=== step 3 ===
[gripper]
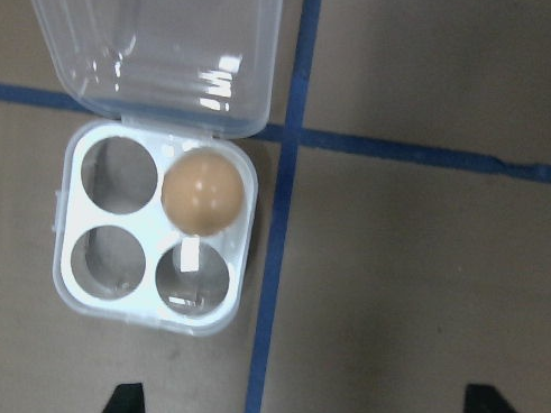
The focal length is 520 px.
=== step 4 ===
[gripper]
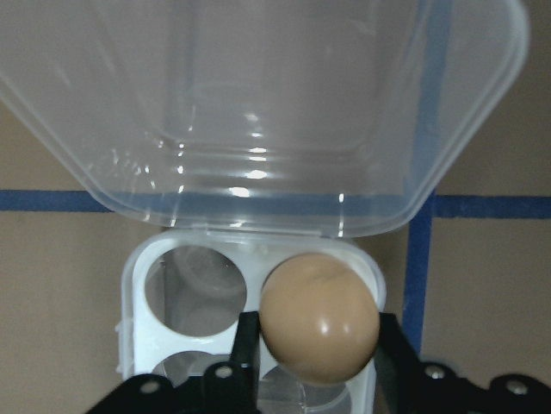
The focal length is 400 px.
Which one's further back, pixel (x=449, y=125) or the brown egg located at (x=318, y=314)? pixel (x=449, y=125)
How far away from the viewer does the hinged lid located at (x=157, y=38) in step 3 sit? around 29.1 cm
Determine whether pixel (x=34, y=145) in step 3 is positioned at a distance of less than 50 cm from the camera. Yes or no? yes
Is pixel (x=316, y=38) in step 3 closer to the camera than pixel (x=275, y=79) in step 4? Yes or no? no
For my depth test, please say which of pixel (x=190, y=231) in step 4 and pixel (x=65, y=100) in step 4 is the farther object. pixel (x=65, y=100) in step 4
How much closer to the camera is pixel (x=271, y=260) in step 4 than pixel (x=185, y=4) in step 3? 14.7 cm
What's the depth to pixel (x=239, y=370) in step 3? around 31.0 cm
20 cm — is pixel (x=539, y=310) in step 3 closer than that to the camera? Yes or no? no
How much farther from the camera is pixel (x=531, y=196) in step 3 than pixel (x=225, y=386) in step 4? 19.6 cm
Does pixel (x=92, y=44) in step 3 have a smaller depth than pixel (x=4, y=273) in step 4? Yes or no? no
